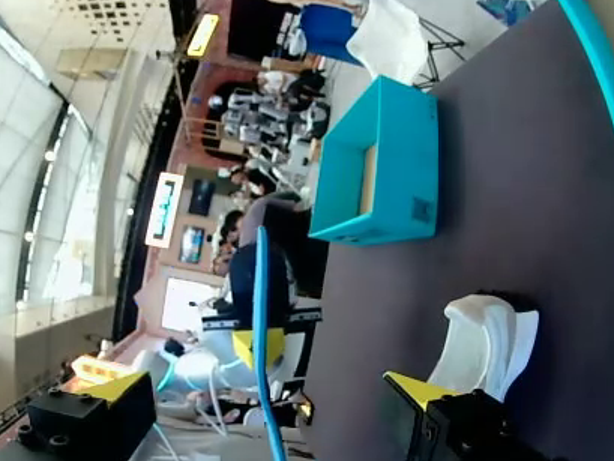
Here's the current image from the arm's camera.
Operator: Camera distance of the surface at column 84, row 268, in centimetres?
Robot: 583.1cm
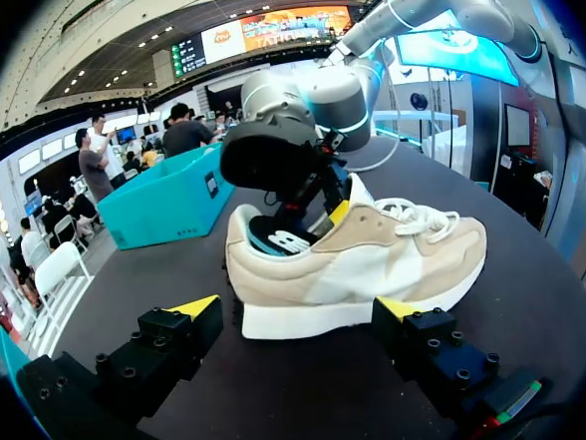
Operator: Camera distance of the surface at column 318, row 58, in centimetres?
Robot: 559.5cm
